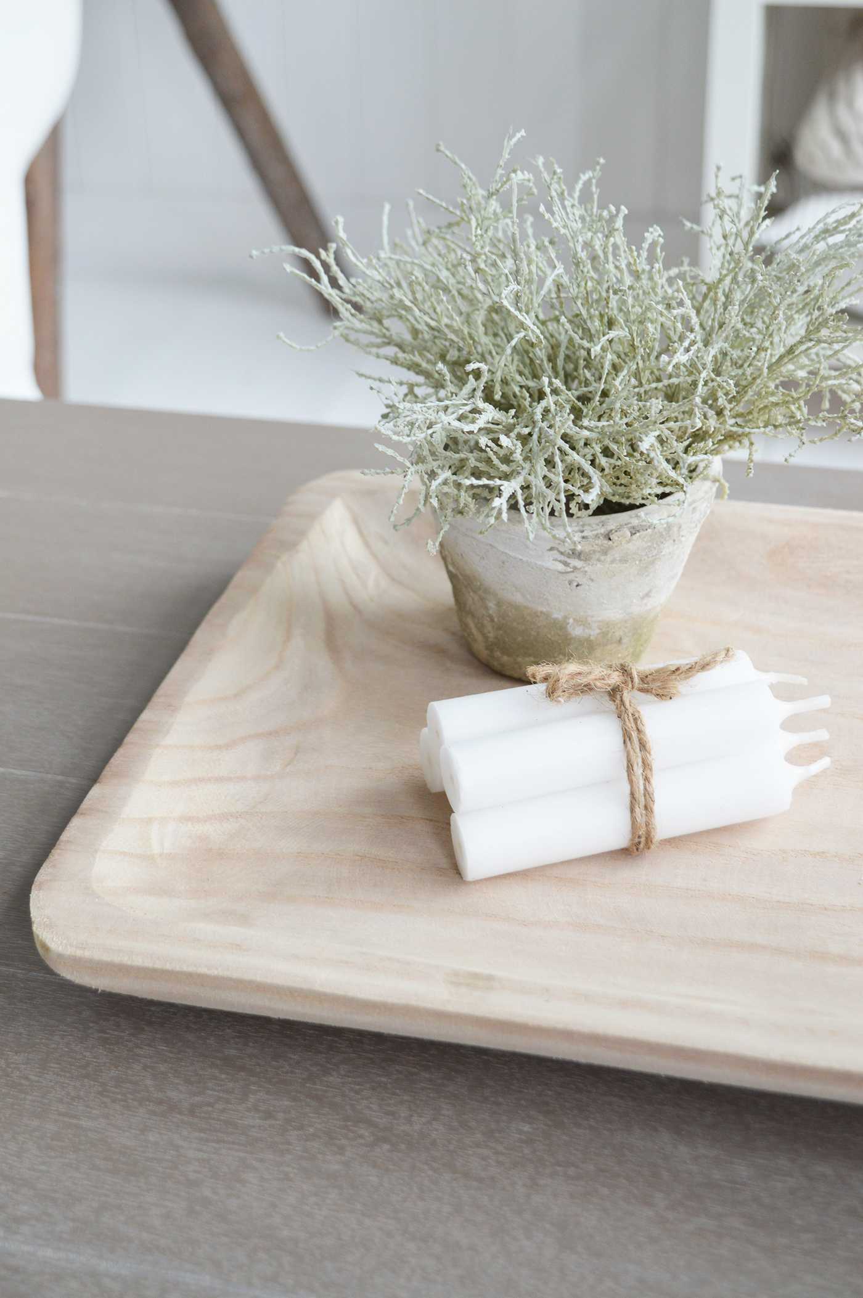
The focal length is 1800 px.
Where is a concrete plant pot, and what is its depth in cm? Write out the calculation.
Location: (571, 582)
Endpoints: (460, 616), (693, 540)
Size in the image = sqrt((693 - 460)**2 + (616 - 540)**2) = 245 px
Real size ~ 8.2 cm
Distance from the camera = focal length * real size / size in the image = 1800 * 8.2 / 245 = 60.2 cm
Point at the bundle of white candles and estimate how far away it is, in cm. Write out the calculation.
Location: (579, 765)
Endpoints: (431, 788), (828, 738)
Size in the image = sqrt((828 - 431)**2 + (788 - 738)**2) = 400 px
Real size ~ 12.3 cm
Distance from the camera = focal length * real size / size in the image = 1800 * 12.3 / 400 = 55.4 cm
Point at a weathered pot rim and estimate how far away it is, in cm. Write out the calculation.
Location: (593, 521)
Endpoints: (442, 539), (715, 490)
Size in the image = sqrt((715 - 442)**2 + (539 - 490)**2) = 277 px
Real size ~ 8.9 cm
Distance from the camera = focal length * real size / size in the image = 1800 * 8.9 / 277 = 57.8 cm
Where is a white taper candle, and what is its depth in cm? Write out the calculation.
Location: (604, 747)
Endpoints: (444, 781), (830, 700)
Size in the image = sqrt((830 - 444)**2 + (781 - 700)**2) = 394 px
Real size ~ 12.0 cm
Distance from the camera = focal length * real size / size in the image = 1800 * 12.0 / 394 = 54.8 cm
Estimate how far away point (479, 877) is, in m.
0.54
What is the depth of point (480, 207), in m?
0.60
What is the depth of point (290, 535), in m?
0.73
